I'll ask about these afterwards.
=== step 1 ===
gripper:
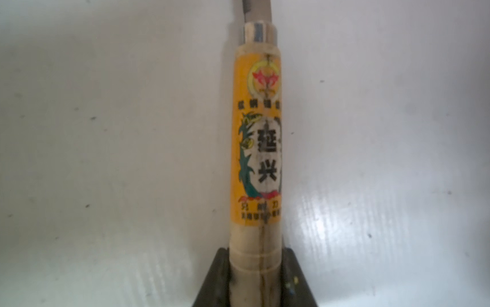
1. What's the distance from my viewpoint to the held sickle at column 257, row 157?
The distance from the camera to the held sickle at column 257, row 157 comes out to 71 mm.
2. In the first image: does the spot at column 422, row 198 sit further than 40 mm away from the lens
yes
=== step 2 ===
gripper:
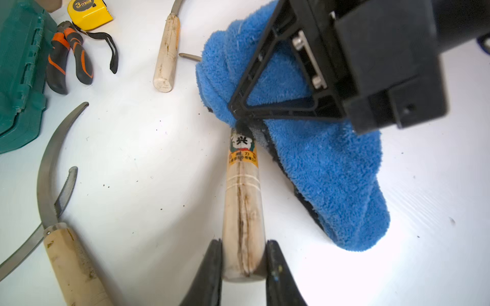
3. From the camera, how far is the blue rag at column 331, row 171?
The blue rag at column 331, row 171 has a depth from the camera of 121 mm.
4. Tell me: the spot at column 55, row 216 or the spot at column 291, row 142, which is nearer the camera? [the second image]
Between the spot at column 291, row 142 and the spot at column 55, row 216, the nearer to the camera turns out to be the spot at column 291, row 142.
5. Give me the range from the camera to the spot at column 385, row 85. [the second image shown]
The distance between the lens and the spot at column 385, row 85 is 63 mm.
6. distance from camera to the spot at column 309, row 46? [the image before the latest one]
In camera coordinates, the spot at column 309, row 46 has a depth of 87 mm.
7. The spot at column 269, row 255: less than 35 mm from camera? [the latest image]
no
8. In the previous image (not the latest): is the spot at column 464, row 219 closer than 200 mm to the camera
yes
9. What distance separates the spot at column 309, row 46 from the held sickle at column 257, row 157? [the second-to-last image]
Measured in 3D, the distance from the spot at column 309, row 46 to the held sickle at column 257, row 157 is 57 mm.
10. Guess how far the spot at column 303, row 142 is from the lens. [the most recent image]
The estimated depth of the spot at column 303, row 142 from the camera is 120 mm.
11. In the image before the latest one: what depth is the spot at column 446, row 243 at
The range from the camera to the spot at column 446, row 243 is 93 mm.
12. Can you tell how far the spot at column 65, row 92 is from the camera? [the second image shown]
From where the picture was taken, the spot at column 65, row 92 is about 248 mm away.
